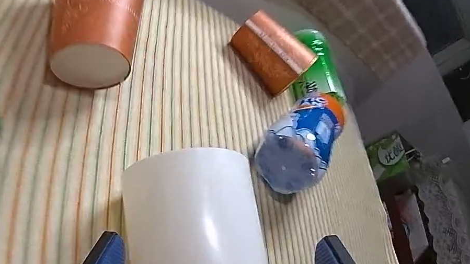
the smaller orange cup at x=271, y=52 physical width (inches): 3.3
estimated 3D distance, the smaller orange cup at x=271, y=52 to the striped tablecloth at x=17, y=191 (inches): 11.0
greater camera distance (the striped tablecloth, the blue-labelled bottle): blue-labelled bottle
farthest of the white cup at x=197, y=249 and the orange paper cup at x=98, y=15: orange paper cup
